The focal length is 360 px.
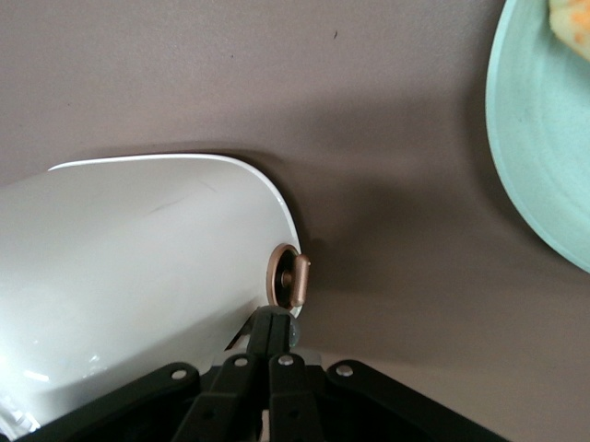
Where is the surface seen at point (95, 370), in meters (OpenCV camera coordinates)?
(-0.066, 0.049, 0.115)

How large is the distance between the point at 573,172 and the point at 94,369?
0.210 meters

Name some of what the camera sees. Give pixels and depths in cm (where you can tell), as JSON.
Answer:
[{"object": "small grey lever nub", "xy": [293, 330]}, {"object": "round bronze knob", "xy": [288, 277], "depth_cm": 20.3}, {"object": "toaster", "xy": [139, 267], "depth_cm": 13.7}]

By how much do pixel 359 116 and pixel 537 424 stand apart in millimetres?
231

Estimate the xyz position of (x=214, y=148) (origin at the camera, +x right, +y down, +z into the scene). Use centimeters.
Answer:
(-5.5, -4.8, 23.0)

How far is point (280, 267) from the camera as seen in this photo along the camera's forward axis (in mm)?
199

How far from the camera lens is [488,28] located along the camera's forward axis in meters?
0.154

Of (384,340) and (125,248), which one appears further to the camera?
(384,340)

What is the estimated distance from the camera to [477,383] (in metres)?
0.236

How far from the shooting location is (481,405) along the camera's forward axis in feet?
0.793

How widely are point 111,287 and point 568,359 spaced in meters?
0.245

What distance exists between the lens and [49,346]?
0.109 meters

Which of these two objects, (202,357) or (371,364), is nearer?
(202,357)

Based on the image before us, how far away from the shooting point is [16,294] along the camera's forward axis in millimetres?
113

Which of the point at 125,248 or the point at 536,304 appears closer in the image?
the point at 125,248

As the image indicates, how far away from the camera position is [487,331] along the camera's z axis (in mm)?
217

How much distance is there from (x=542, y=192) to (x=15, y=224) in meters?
0.225

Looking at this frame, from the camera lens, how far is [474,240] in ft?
0.643
